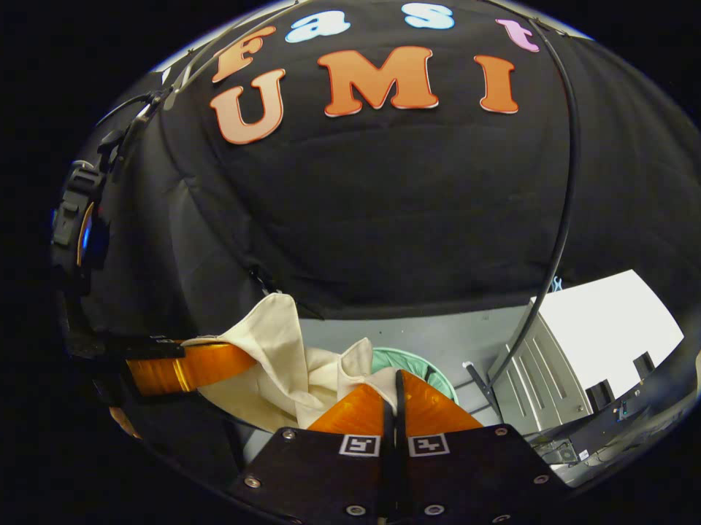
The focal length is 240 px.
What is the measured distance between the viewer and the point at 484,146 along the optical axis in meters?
0.666

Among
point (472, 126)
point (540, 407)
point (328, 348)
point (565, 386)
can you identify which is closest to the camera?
point (565, 386)

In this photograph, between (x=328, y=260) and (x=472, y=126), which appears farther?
(x=328, y=260)

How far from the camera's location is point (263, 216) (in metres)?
1.004

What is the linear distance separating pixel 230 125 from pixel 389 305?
1.325 meters

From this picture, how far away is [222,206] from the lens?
951 millimetres

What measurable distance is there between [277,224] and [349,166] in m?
0.443

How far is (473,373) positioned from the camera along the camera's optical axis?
93.5 centimetres

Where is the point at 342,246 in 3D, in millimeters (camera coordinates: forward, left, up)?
(1058, 36, 84)

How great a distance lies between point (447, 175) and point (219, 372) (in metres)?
0.910

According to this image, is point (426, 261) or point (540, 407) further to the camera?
point (426, 261)

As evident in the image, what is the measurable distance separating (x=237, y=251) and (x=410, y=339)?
107.7cm

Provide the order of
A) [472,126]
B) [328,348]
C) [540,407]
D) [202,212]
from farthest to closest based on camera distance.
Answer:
[328,348] → [202,212] → [472,126] → [540,407]

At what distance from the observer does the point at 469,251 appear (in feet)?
3.232

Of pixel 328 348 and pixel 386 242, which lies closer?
pixel 386 242

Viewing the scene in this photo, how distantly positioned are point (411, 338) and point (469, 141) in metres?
1.158

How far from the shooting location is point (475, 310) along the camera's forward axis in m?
1.242

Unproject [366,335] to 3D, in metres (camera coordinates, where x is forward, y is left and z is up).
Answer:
(1.301, -0.086, -0.486)

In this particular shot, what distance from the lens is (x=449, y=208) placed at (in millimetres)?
859

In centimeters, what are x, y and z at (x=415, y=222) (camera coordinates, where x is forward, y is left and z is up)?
(92.4, -26.6, 19.2)

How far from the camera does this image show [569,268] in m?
0.924

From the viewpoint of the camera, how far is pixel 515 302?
1160 mm

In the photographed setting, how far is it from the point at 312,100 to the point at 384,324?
133.3 centimetres
